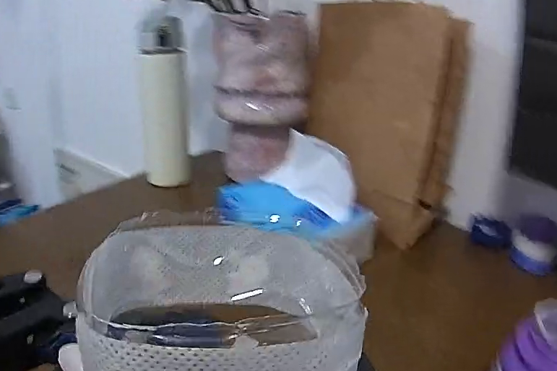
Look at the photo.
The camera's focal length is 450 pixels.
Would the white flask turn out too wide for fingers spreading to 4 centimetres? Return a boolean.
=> true
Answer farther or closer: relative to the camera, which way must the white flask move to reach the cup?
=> closer
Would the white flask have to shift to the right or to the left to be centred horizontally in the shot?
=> right
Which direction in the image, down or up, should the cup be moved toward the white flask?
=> up
